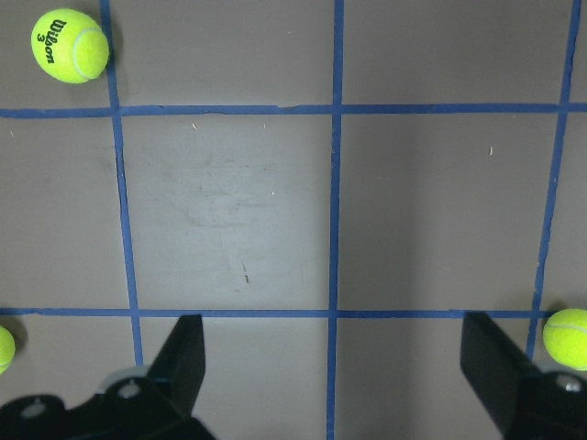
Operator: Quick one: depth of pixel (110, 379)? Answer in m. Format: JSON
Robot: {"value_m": 0.541}
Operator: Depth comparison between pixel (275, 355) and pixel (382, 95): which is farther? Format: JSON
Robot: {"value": "pixel (275, 355)"}
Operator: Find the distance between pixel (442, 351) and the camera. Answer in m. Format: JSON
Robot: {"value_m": 0.523}
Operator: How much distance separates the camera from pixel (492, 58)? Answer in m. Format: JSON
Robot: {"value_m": 0.443}
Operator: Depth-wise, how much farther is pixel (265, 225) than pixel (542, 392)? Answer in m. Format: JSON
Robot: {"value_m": 0.393}
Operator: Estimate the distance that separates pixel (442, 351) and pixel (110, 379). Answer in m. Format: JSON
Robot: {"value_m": 0.416}
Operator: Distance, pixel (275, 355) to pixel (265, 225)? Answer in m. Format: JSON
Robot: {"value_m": 0.165}
